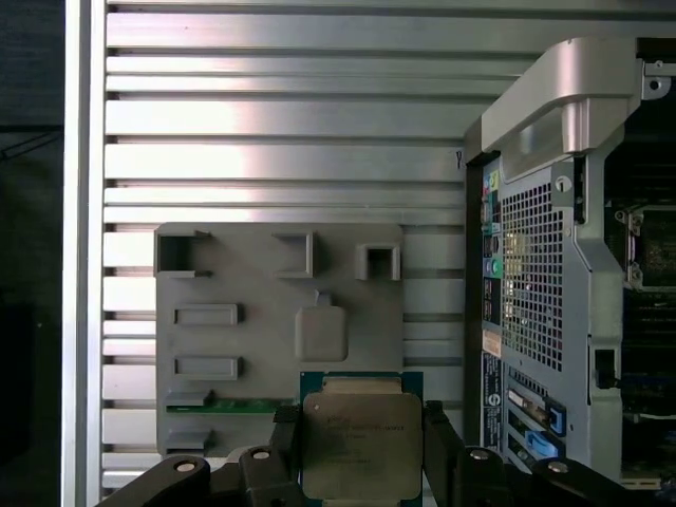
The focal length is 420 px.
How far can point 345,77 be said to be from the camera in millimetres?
380

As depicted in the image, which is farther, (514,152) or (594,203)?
(514,152)

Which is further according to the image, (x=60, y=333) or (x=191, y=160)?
(x=60, y=333)

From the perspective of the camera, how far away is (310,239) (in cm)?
33.2

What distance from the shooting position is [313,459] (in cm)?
14.9

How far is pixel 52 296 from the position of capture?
1211mm

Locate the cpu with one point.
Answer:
(362, 443)

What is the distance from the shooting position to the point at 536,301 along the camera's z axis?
26.9 cm

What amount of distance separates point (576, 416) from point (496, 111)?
0.202 meters

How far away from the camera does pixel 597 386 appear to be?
8.22 inches

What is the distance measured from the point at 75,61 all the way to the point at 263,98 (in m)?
0.174

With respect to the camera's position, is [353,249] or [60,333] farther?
[60,333]

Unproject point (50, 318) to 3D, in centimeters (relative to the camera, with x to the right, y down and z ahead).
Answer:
(-83.2, 17.7, 120.8)

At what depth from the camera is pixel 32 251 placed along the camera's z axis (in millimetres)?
1215

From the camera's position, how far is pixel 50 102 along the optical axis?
1233mm

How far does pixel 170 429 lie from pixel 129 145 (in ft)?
0.844

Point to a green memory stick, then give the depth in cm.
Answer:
[247,404], 35.8 cm

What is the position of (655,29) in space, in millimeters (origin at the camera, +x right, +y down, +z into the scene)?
(295, -212, 384)

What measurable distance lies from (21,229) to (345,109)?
1254 mm
